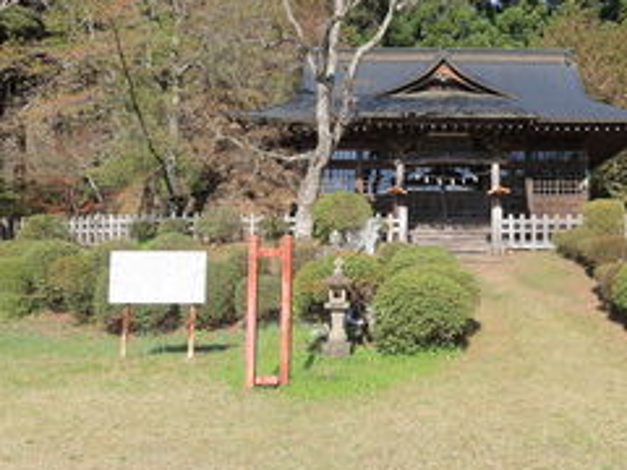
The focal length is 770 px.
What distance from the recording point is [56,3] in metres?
27.7

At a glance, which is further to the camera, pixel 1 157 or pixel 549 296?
pixel 1 157

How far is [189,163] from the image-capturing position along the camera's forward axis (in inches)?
938

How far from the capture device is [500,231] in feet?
65.7

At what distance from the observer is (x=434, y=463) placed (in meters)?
6.16

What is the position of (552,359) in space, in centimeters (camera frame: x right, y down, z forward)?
(318, 161, 995)

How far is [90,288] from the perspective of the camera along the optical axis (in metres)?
14.5

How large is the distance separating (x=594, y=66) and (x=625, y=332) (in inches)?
793

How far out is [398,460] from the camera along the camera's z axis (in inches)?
246

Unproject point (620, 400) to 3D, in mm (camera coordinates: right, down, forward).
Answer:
(3272, 1742, 7940)

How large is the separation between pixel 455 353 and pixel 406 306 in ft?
3.35

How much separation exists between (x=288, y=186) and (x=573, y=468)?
1894 centimetres

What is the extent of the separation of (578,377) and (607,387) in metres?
0.57

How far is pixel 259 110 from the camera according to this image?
78.5 ft

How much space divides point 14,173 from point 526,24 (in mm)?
22910

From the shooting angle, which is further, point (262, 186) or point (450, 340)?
point (262, 186)

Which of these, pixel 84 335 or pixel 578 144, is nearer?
pixel 84 335

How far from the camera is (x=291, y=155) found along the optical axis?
22.8 metres

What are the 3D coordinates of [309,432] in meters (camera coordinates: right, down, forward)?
(0.01, 1.75, 7.18)

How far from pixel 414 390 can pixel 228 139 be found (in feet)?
52.9

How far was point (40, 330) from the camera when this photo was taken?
1448 cm

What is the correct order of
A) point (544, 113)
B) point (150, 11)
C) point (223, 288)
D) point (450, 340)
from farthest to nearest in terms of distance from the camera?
point (150, 11), point (544, 113), point (223, 288), point (450, 340)

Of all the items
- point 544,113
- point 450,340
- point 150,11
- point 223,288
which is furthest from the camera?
point 150,11
